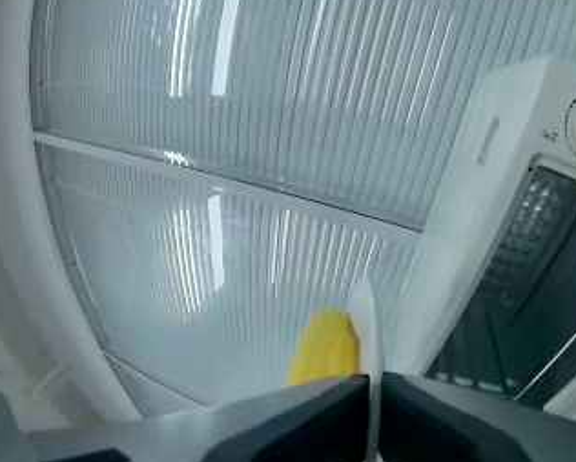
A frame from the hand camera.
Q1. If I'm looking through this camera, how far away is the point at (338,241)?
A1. 573 mm

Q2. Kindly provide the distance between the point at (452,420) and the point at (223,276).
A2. 737 mm

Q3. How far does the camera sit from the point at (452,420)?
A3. 55 mm

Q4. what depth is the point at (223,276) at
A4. 756 mm

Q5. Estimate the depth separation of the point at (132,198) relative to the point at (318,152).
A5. 265 mm

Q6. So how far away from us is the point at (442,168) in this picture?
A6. 428 mm

